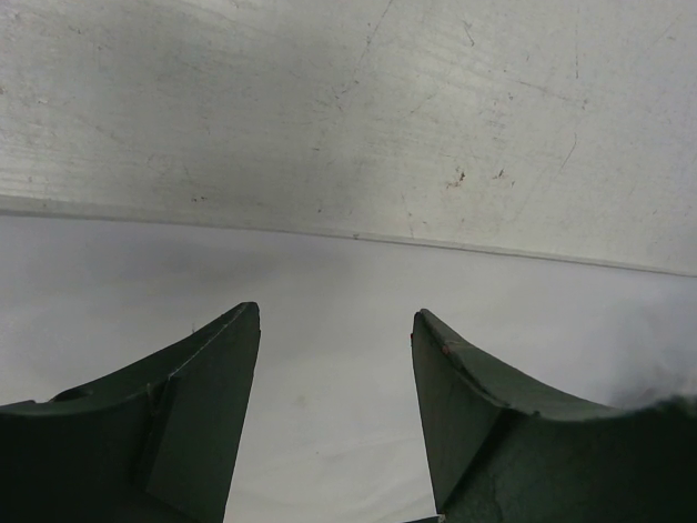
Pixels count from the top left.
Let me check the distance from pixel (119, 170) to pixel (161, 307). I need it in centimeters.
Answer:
roughly 6 centimeters
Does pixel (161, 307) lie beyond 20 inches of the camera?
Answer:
nope
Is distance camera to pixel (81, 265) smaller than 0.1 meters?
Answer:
nope
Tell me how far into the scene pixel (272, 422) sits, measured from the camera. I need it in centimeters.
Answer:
roughly 23 centimeters
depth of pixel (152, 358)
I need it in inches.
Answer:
roughly 4 inches
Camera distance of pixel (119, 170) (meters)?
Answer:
roughly 0.15 meters
